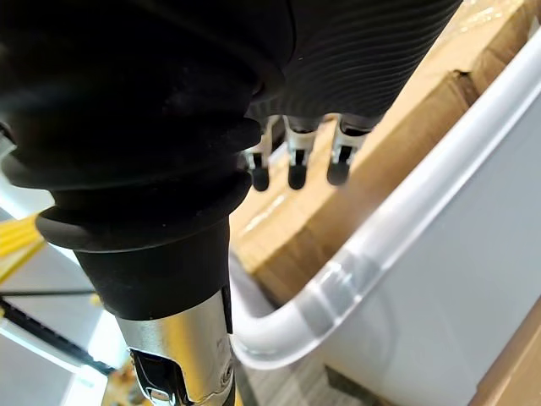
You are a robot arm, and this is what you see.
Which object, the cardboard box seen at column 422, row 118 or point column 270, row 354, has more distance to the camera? That's the cardboard box seen at column 422, row 118.
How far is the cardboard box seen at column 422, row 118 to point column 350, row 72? My estimate is 0.188 metres.
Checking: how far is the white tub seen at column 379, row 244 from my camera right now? About 0.170 metres from the camera.
